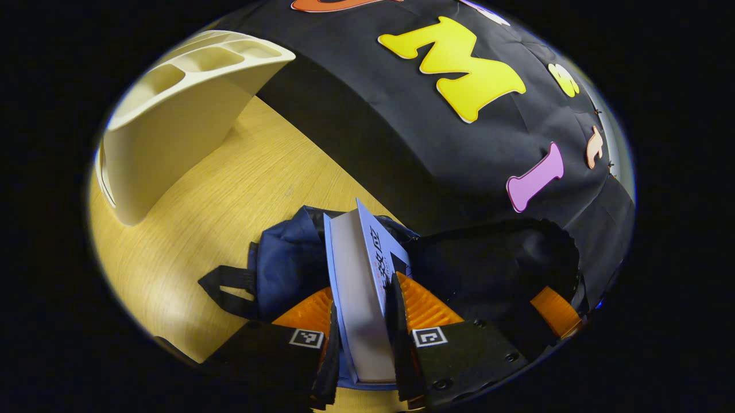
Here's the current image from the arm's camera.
> Is it the surface at x=275, y=213 or the surface at x=382, y=280 that's farther from the camera?
the surface at x=275, y=213
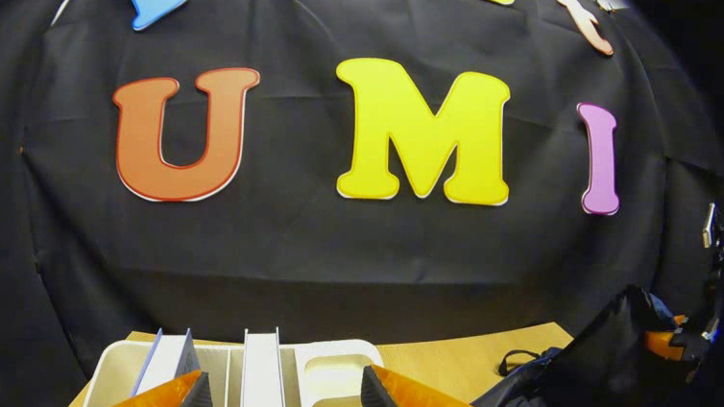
> Is it the grey-blue book at x=169, y=366 or the surface at x=357, y=232 that's farther from the camera?
the surface at x=357, y=232
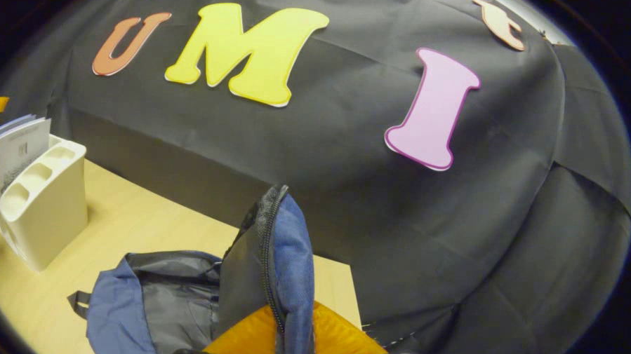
> Is it the surface at x=171, y=276 or the surface at x=373, y=214 that's farther from the camera?
the surface at x=373, y=214
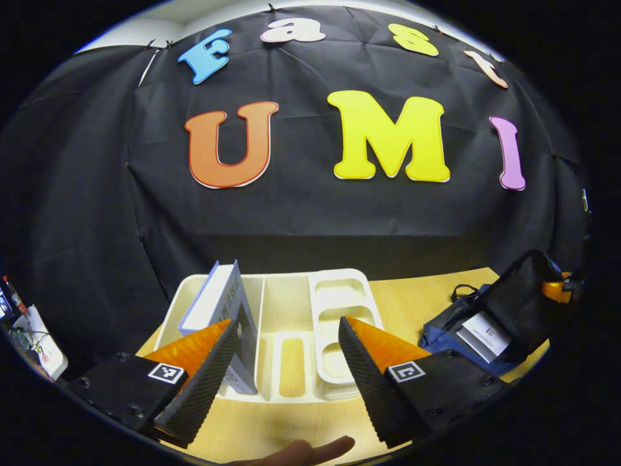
> Is it the surface at x=319, y=309 or the bookshelf at x=295, y=310 that's farther from the camera?
the bookshelf at x=295, y=310
